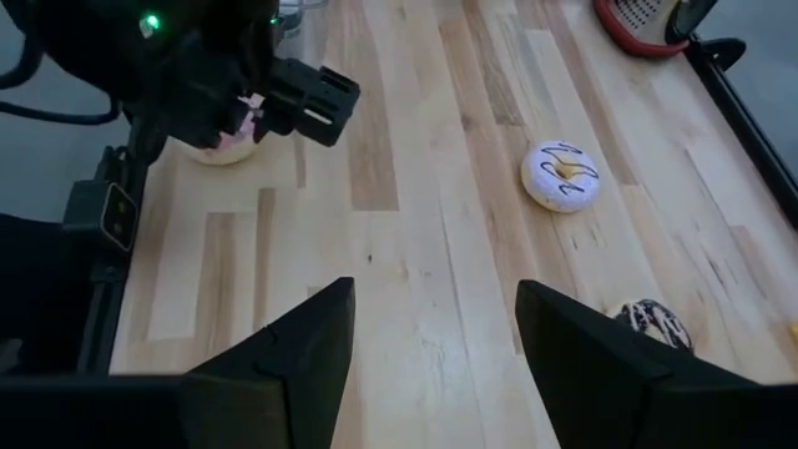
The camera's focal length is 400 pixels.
how far forward must the claw go to be level with the white donut at column 557, row 168
~33.0 cm

The white donut at column 557, row 168 sideways from the fingers: how far?
15.8 cm right

